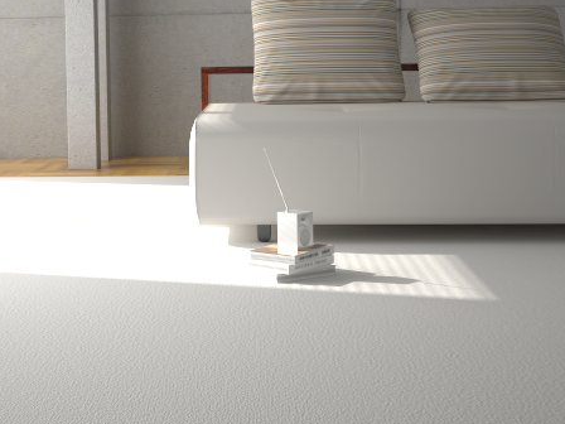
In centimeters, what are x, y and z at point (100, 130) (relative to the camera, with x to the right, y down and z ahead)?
(-128, -57, 779)

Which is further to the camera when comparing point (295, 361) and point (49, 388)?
point (295, 361)

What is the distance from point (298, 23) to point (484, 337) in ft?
10.1

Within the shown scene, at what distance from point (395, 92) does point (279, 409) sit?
3490 mm

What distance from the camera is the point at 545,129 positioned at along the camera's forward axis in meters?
4.61

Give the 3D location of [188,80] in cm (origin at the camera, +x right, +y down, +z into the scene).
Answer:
(-72, -101, 850)

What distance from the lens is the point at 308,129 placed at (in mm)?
4599

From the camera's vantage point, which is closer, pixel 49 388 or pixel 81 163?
pixel 49 388

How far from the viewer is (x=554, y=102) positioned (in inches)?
222

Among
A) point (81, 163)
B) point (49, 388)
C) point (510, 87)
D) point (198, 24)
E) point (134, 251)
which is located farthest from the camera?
point (198, 24)

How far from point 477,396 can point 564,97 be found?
3355mm

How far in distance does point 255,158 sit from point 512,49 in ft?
6.15

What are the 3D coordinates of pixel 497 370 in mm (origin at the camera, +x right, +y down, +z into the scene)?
(526, 385, 2908)

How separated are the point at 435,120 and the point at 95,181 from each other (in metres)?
2.94

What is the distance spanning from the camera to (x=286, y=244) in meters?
4.01

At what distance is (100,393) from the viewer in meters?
2.67

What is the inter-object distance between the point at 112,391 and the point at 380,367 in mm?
686

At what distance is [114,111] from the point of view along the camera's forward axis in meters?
8.52

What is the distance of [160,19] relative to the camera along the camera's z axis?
27.7 ft

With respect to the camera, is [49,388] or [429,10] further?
[429,10]

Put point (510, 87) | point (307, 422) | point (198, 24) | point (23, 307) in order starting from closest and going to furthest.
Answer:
1. point (307, 422)
2. point (23, 307)
3. point (510, 87)
4. point (198, 24)

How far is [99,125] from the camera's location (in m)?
7.73

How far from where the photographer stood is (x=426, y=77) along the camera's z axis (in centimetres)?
579
